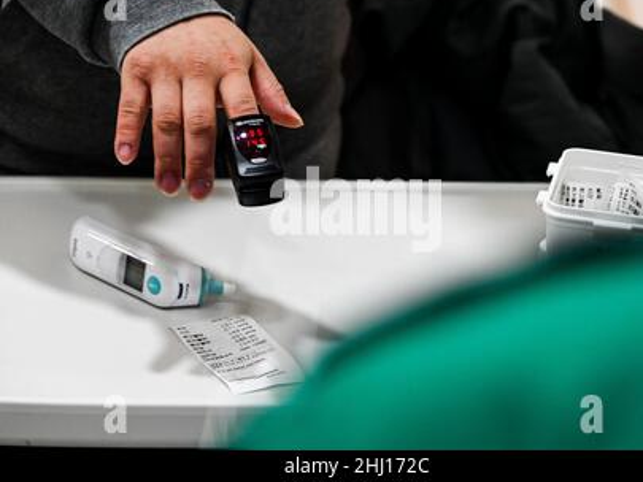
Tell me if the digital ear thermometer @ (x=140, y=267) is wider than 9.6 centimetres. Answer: No
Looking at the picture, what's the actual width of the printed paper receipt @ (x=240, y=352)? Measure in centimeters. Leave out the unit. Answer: 5
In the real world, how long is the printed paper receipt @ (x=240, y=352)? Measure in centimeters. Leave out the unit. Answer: 10
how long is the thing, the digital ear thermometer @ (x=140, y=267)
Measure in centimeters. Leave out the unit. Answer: 14
